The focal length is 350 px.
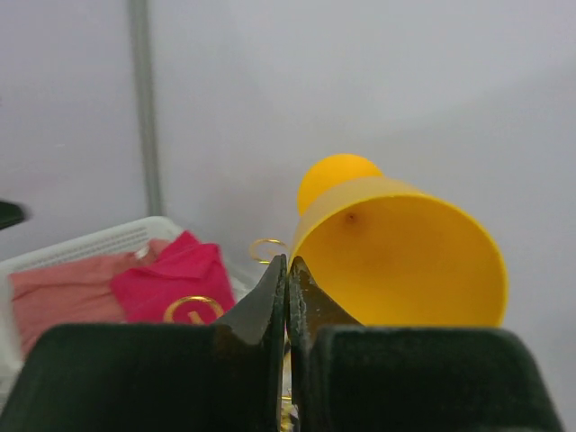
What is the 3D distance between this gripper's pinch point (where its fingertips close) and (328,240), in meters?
0.052

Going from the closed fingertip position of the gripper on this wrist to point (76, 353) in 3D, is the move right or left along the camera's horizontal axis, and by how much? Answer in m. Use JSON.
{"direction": "left", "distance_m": 0.020}

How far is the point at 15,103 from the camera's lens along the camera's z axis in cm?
59.2

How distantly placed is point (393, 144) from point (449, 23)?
16.6 centimetres

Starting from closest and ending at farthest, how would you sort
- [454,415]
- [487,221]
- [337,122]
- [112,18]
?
[454,415] < [487,221] < [337,122] < [112,18]

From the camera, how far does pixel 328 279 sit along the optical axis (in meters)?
0.189

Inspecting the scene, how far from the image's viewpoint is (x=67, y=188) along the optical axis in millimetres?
727

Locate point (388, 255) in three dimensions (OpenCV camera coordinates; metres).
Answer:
(0.052, 0.019, 0.189)

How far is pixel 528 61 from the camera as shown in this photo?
405 millimetres

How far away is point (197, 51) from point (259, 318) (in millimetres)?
684

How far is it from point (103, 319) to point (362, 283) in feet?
1.918

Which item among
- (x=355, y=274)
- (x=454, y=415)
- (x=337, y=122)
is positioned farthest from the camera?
(x=337, y=122)

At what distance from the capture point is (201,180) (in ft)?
2.623

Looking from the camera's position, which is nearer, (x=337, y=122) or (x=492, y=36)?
(x=492, y=36)

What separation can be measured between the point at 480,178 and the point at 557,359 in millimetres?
301

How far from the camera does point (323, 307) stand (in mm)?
91

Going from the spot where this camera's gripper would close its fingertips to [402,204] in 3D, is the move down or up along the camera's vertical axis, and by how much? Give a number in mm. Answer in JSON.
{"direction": "up", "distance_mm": 26}

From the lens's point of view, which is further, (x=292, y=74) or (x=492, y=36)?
(x=292, y=74)

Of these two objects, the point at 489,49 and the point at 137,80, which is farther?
the point at 137,80

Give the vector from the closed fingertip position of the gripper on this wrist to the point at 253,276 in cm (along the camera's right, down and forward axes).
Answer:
(-8.9, 11.5, 68.6)

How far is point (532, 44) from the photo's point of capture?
0.397m

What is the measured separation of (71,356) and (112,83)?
32.01 inches

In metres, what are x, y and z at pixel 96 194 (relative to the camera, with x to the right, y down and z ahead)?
(-0.437, -0.057, 0.786)

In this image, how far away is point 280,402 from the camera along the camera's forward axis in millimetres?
67

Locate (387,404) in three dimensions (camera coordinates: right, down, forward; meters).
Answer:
(0.008, 0.016, 0.030)

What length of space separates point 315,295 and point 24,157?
744 millimetres

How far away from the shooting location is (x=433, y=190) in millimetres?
519
